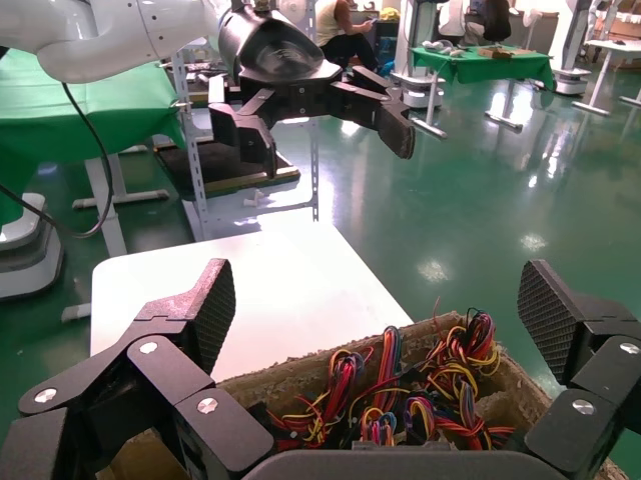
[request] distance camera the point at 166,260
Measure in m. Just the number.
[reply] 1.039
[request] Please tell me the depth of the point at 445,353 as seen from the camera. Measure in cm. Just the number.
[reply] 42.2
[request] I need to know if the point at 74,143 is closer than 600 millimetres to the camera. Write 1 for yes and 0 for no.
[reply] 0
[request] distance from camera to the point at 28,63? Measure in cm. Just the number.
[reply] 183.3
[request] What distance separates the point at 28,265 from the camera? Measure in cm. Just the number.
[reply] 179.1
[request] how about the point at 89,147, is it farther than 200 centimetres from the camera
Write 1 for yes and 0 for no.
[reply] 0
